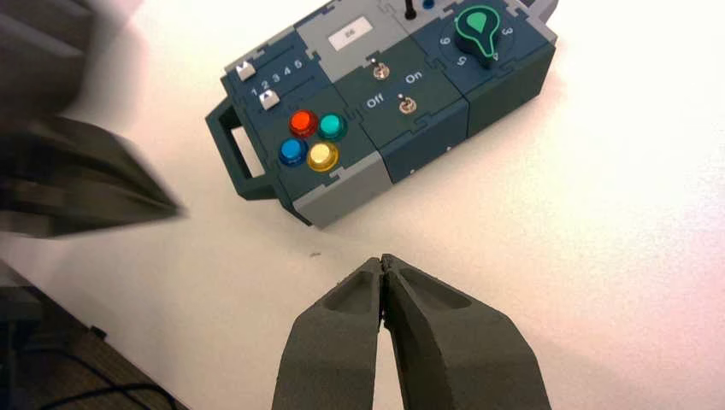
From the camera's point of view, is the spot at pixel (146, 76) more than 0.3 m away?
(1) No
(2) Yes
(2) Yes
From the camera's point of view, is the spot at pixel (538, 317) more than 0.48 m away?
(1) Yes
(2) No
(2) No
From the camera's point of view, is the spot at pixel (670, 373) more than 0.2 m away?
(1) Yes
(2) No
(1) Yes
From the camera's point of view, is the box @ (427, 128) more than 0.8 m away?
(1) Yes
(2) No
(2) No
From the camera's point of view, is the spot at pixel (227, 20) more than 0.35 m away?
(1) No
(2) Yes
(2) Yes
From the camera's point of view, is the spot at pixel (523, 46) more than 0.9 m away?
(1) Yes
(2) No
(2) No
